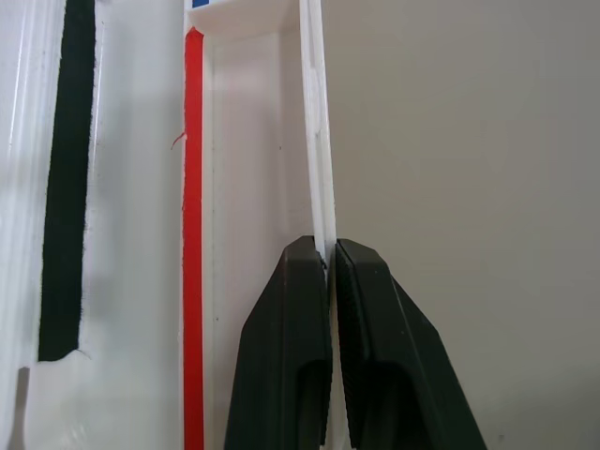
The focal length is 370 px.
The camera is separated from the spot at pixel (x=371, y=340) by 62 millimetres.
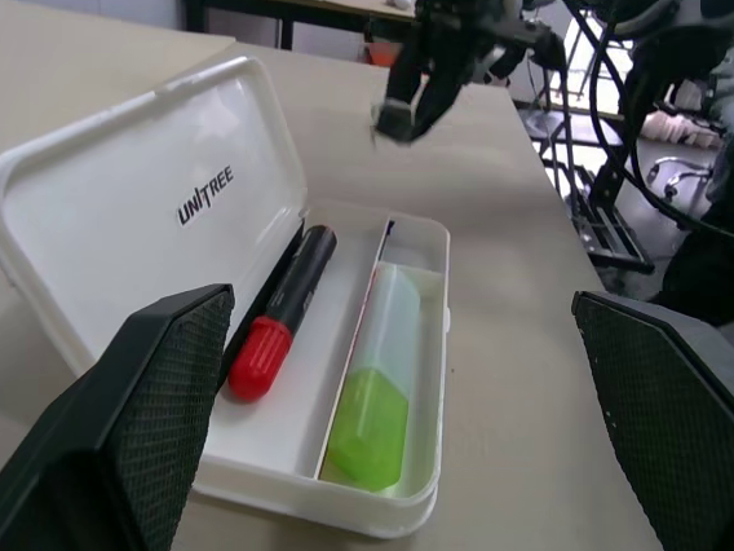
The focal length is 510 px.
The camera is separated from the spot at pixel (x=25, y=247) by 121 millimetres.
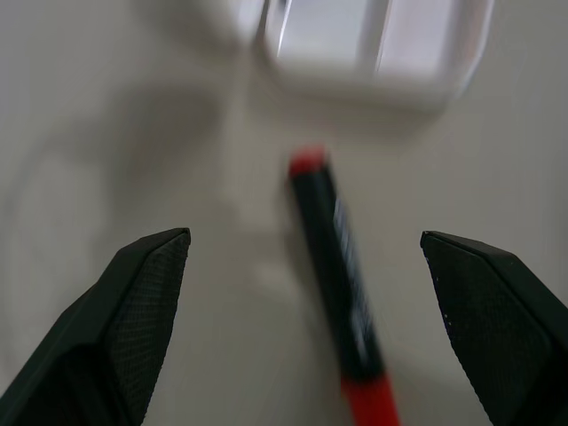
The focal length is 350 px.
The camera is separated from the spot at pixel (x=332, y=155) by 147 millimetres.
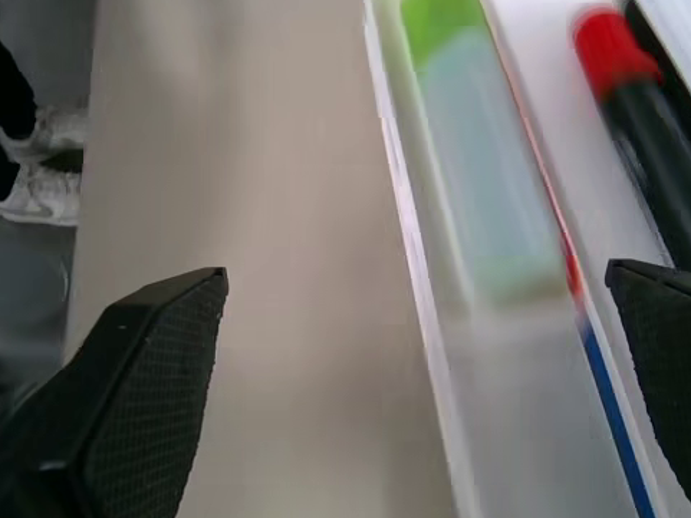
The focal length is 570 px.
The camera is separated from the spot at pixel (x=318, y=455) by 139 millimetres.
